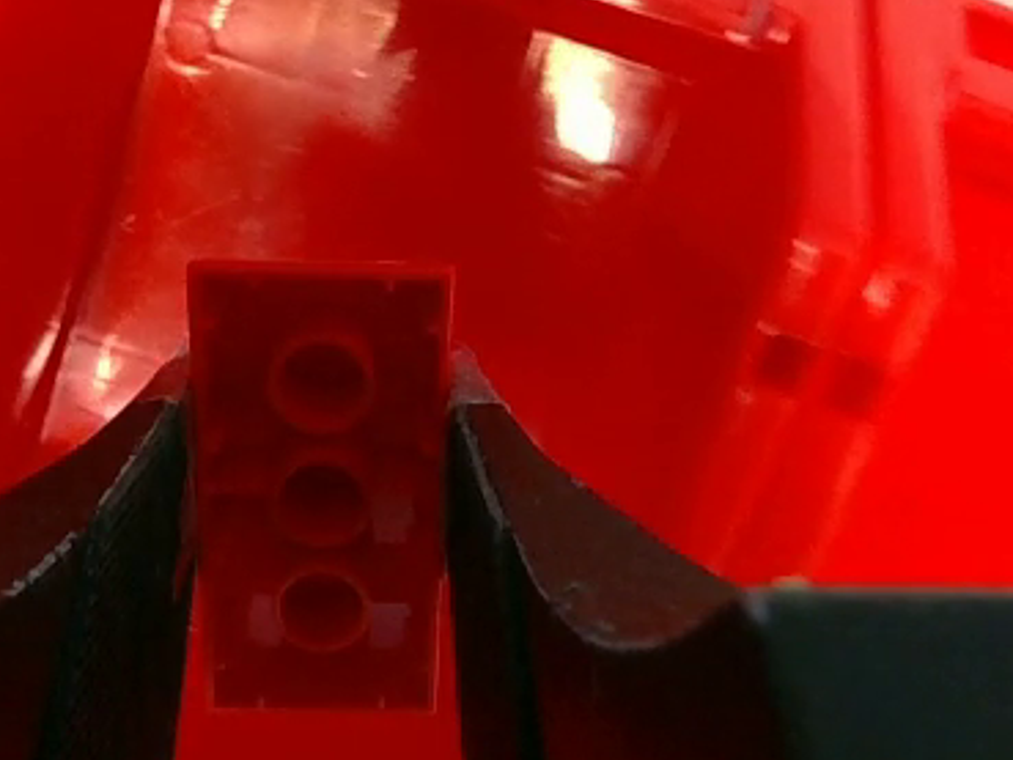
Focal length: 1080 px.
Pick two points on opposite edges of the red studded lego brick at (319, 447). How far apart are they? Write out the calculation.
True size ≈ 5.6 cm
Edges: (319, 267), (319, 703)
Apparent size = 703 − 267 = 436 px
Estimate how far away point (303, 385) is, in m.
0.126
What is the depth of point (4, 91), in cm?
14.7
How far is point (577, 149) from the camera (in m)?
0.199
